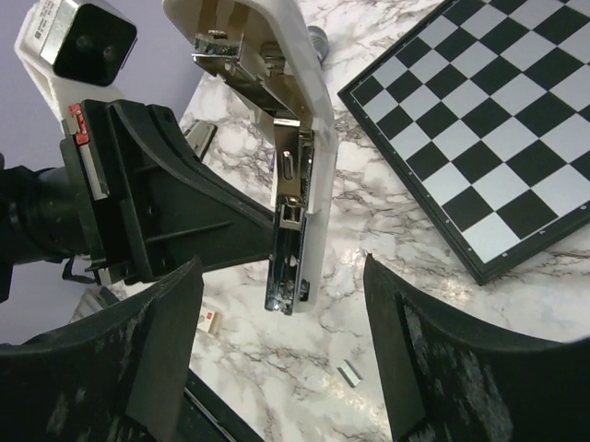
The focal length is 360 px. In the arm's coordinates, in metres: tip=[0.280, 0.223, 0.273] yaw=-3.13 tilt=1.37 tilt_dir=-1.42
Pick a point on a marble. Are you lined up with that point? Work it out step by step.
Marble: at (271, 364)
Going straight down, the gripper lands at: (437, 341)
Error right in the picture ≈ -0.205 m
Error up in the picture ≈ -0.008 m
Picture right, in the arm's axes = (cos(yaw), sin(yaw)) = (cos(-3.13), sin(-3.13)) = (-1.000, -0.012)
Picture up, in the arm's axes = (-sin(yaw), cos(yaw)) = (0.012, -1.000)
Move = error right × picture right + error up × picture up = -0.205 × (-1.000, -0.012) + (-0.008) × (0.012, -1.000) = (0.205, 0.010) m
New position = tip + move = (0.280, 0.223) + (0.205, 0.010) = (0.485, 0.233) m
Length of the move = √(0.205² + 0.010²) = 0.205 m
Lined up (within 0.02 m)? 0.205 ≥ 0.02, so no
